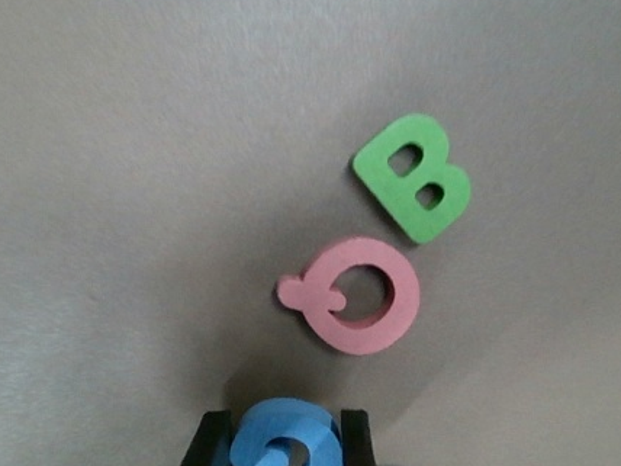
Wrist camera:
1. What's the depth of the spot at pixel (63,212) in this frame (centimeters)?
Depth: 15.1 cm.
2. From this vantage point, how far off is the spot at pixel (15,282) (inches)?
Looks like 6.0 in.
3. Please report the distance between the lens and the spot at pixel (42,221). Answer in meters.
The depth is 0.151 m.
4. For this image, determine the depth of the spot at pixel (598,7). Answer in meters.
Approximately 0.153 m.
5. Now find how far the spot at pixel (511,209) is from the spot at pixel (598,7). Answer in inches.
Estimated: 2.4 in.
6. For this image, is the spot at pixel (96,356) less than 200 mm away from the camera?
Yes
